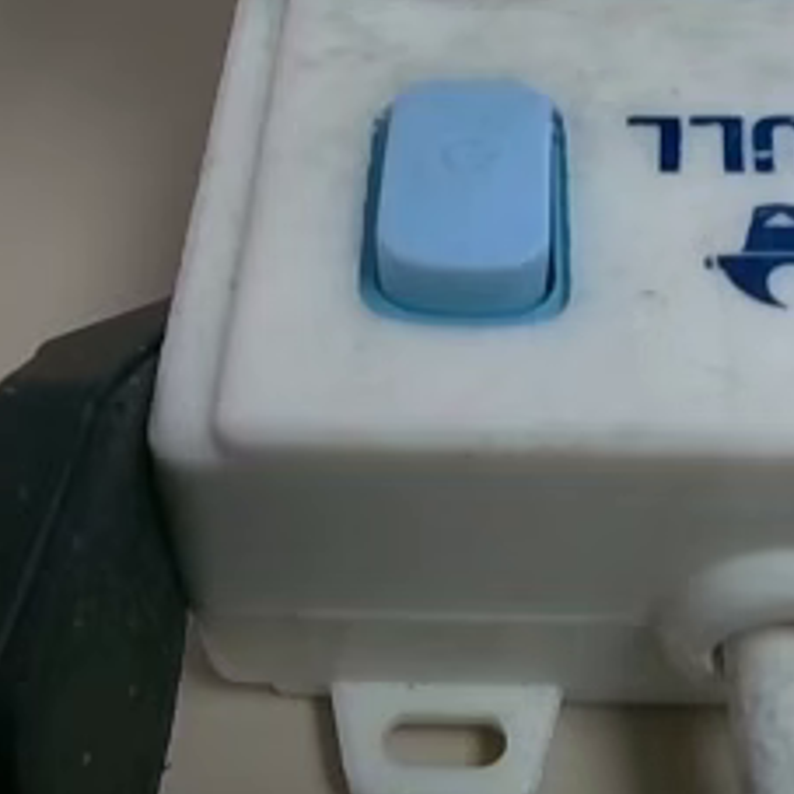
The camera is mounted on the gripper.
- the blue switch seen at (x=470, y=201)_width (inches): 0.5
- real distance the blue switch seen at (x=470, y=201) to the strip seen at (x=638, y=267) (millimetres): 11
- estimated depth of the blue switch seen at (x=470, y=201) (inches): 3.4
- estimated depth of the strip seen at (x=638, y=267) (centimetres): 8.8
